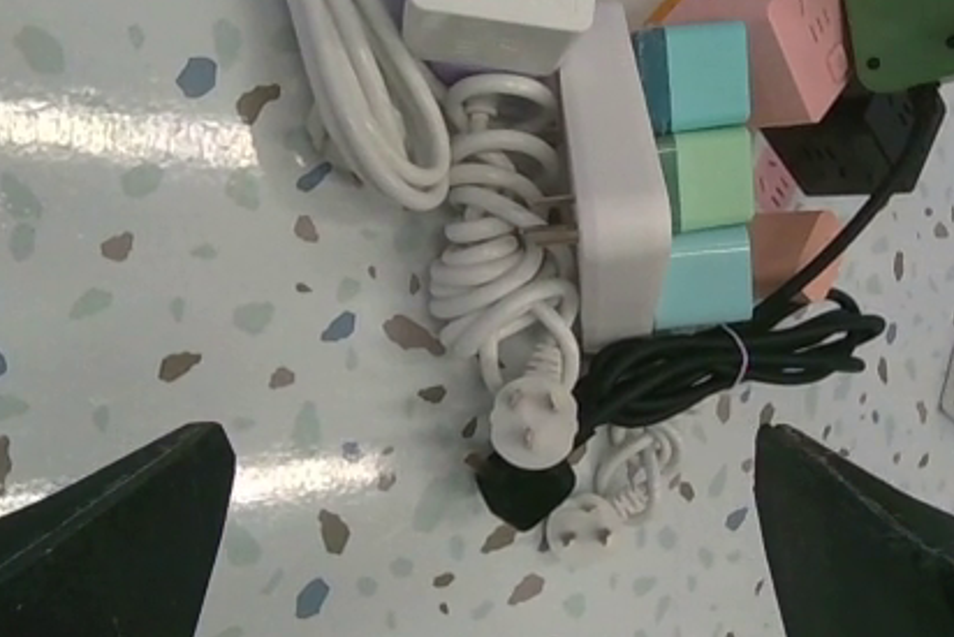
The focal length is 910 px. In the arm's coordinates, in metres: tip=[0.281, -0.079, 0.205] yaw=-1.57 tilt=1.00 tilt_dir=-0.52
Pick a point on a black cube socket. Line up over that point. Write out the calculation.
Black cube socket: pixel (839, 154)
Spot straight below the gripper: (148, 349)
Gap right in the image ~ 0.301 m
Gap up in the image ~ 0.085 m
Image right, in the arm's axes = (cos(yaw), sin(yaw)) = (cos(-1.57), sin(-1.57)) = (0.001, -1.000)
Image up, in the arm's axes = (-sin(yaw), cos(yaw)) = (1.000, 0.001)
Move = gap right * image right + gap up * image up = 0.301 * (0.001, -1.000) + 0.085 * (1.000, 0.001) = (0.085, -0.301) m
Target = tip + move = (0.281, -0.079) + (0.085, -0.301) = (0.366, -0.380) m
Distance to move = sqrt(0.085**2 + (-0.301)**2) = 0.313 m
Lined up to begin with (within 0.02 m)? 0.313 >= 0.02, so no
